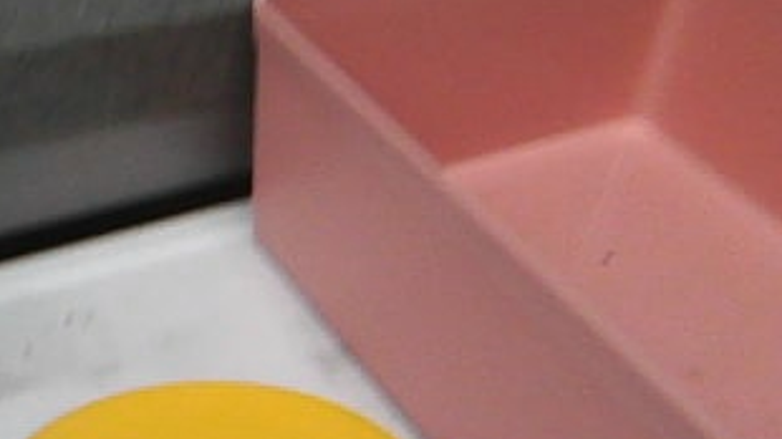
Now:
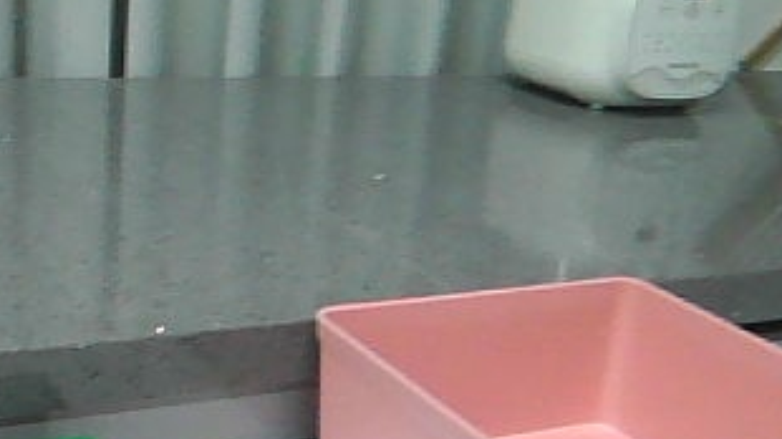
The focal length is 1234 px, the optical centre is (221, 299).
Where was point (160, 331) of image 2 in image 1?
[9, 40]
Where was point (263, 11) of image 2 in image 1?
out of view
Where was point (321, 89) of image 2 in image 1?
out of view
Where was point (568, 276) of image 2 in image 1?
out of view
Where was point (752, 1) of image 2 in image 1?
out of view
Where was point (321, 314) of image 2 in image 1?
out of view
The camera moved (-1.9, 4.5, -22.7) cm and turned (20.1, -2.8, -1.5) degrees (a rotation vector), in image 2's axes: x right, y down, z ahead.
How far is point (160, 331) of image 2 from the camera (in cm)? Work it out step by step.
In image 1: (9, 40)
Lens distortion: small
With the camera's turn undone = (9, 40) rotated by (-20.1, 2.8, 1.5) degrees = (74, 474)
Parallax in y = 474 - 331 = 143 px
Pixels from centre = 474 - 299 = 175 px
Depth = (focal length * move down - pixels from centre * move ahead) / parallax = (1234 * 4.5 - 175 * (-22.7)) / 143 = (5553 - (-3972.5)) / 143 = 9525.5 / 143 = 66.6 cm
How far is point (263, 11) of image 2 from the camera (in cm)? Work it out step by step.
In image 1: out of view, so can't triangulate
Depth by eye: about 134.6 cm
